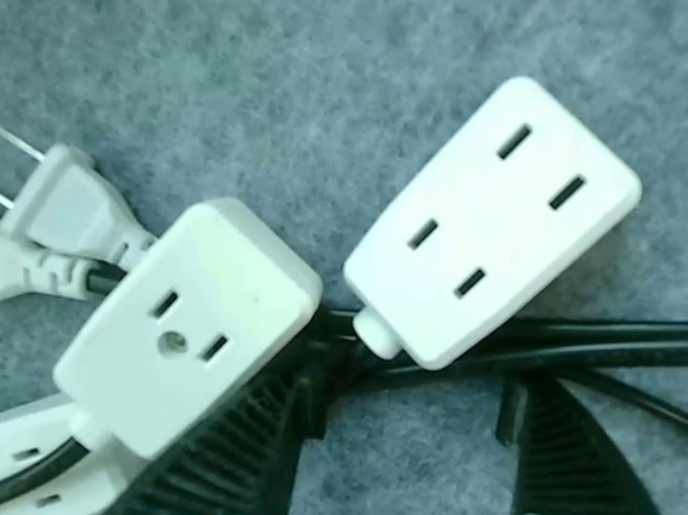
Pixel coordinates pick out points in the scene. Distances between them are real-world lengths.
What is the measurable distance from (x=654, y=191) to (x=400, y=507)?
0.384 ft

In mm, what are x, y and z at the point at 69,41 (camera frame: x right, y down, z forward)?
(-83, -66, 172)

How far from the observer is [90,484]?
0.480ft

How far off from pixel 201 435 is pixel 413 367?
0.07 meters

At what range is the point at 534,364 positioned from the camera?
0.405 feet

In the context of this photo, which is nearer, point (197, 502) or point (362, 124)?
point (197, 502)

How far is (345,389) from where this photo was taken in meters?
0.15

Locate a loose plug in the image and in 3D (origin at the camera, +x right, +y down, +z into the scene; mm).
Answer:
(68, 201), at (-81, -17, 166)

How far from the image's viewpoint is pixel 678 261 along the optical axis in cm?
13.9

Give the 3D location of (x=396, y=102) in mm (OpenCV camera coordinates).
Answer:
(14, -42, 149)

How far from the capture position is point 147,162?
0.561 ft

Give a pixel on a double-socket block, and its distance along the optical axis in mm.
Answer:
(494, 220), 112 mm

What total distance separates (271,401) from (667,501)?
4.63 inches

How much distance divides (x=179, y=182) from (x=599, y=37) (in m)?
0.12

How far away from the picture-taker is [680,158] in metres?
0.14

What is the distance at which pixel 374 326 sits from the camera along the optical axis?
137 mm

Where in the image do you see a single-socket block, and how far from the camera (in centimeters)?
[178,329], 13.1 centimeters

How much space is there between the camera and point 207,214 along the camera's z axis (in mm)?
126
